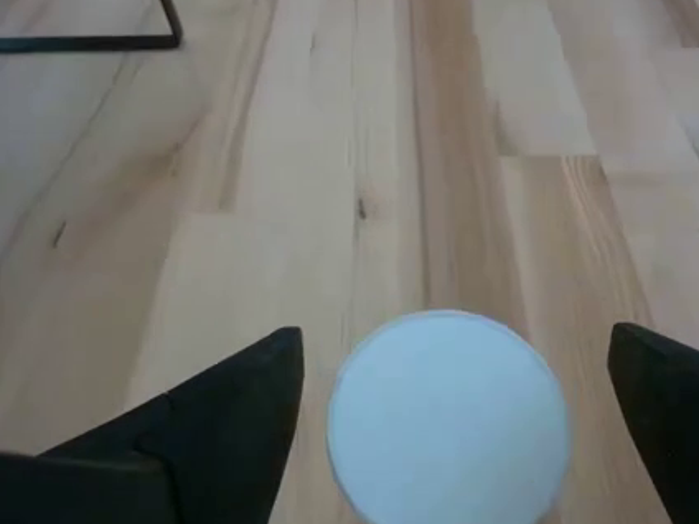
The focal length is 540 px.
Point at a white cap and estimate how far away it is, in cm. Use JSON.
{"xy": [449, 425], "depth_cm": 9.5}
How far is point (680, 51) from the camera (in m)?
0.28
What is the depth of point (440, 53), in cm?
27.6
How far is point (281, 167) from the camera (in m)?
0.23
